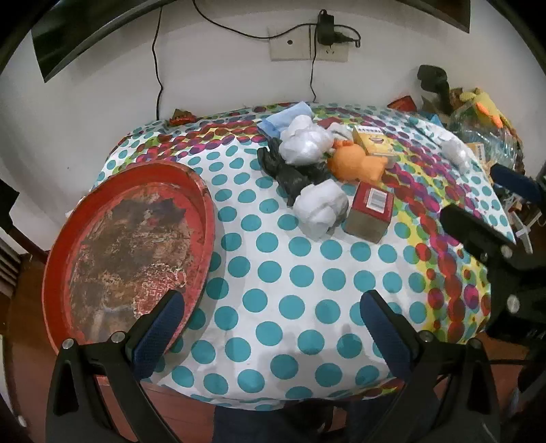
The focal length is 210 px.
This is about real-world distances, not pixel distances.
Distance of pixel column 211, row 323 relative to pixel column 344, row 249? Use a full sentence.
Pixel column 344, row 249 and pixel column 211, row 323 are 16.1 centimetres apart.
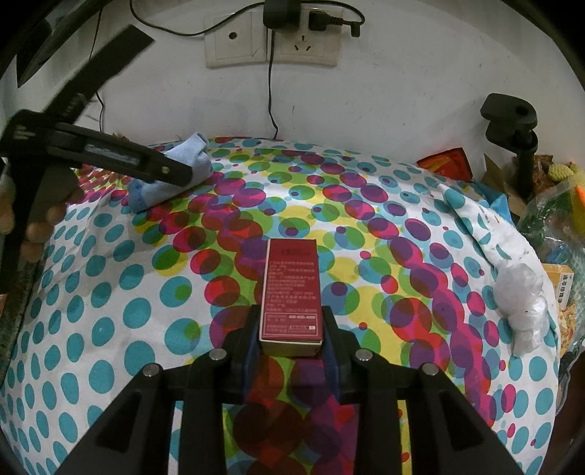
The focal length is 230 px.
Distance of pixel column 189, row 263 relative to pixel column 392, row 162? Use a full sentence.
Pixel column 392, row 162 and pixel column 189, row 263 are 27.3 centimetres apart.
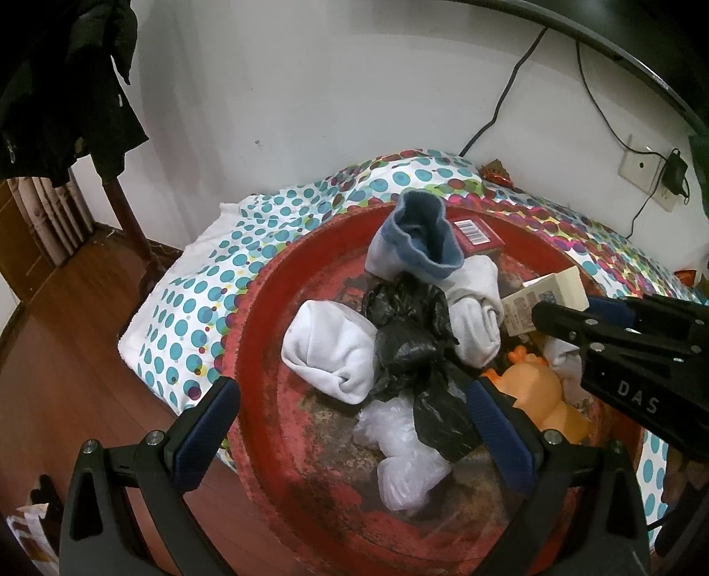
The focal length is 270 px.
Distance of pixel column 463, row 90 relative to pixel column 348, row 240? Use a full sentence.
Pixel column 348, row 240 and pixel column 463, row 90 are 34.5 centimetres apart.
